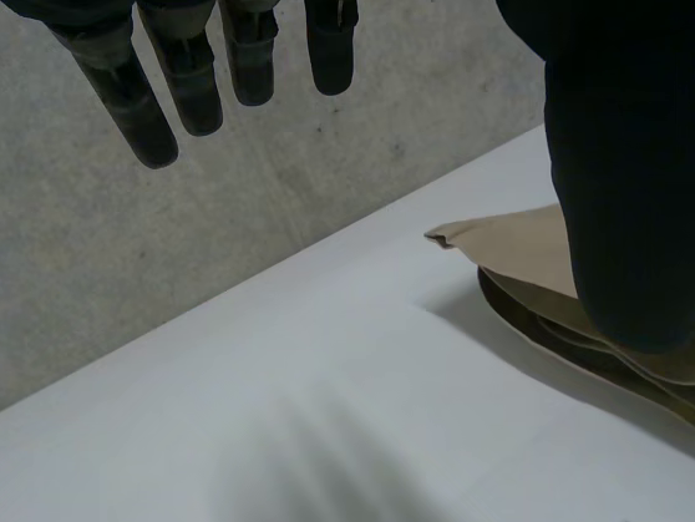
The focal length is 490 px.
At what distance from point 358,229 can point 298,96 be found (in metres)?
0.213

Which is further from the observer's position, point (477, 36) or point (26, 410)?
point (477, 36)

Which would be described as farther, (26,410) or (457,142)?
(457,142)

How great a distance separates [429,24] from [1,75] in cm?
59.7

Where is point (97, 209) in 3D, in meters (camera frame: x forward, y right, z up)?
(0.636, -0.325, 0.066)

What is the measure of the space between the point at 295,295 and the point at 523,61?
0.609 metres

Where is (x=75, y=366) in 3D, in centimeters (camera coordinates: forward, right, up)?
(65.2, -36.8, -14.3)

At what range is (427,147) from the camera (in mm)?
820

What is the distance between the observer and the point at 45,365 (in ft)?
2.092

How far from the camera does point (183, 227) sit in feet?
2.244

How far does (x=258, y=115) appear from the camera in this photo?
70.1 centimetres

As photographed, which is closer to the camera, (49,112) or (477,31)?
(49,112)

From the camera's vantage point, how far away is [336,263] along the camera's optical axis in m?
0.648

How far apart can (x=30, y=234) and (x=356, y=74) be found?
0.502m

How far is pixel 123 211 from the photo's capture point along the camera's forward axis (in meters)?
0.649

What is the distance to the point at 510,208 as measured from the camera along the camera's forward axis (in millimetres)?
600

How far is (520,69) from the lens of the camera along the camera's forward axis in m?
0.871

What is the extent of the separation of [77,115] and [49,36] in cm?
9.1

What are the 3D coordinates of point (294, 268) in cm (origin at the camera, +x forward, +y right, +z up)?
(69.4, -7.5, -1.1)

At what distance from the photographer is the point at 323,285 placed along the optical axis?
0.595m

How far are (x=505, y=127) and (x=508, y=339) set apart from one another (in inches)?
23.79
